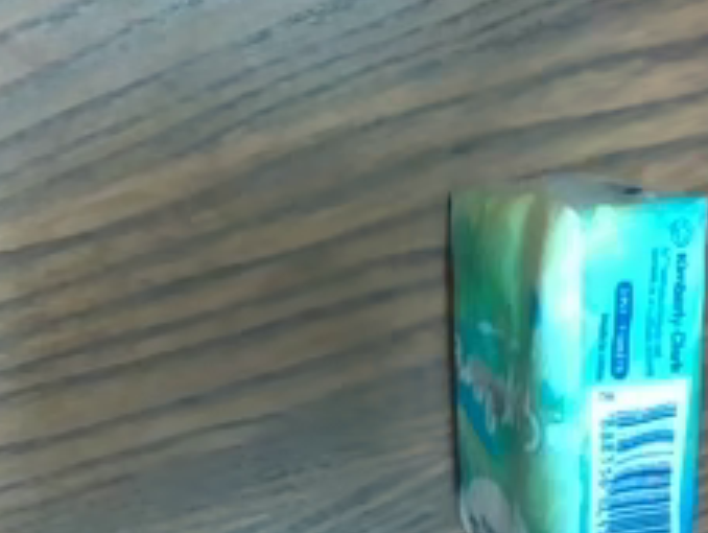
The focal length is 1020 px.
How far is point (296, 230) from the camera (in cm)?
19.2
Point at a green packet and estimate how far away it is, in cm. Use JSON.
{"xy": [574, 246], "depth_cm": 14.5}
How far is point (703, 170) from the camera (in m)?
0.194
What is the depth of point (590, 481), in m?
0.154
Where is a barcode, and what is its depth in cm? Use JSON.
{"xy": [637, 434], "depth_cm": 15.3}
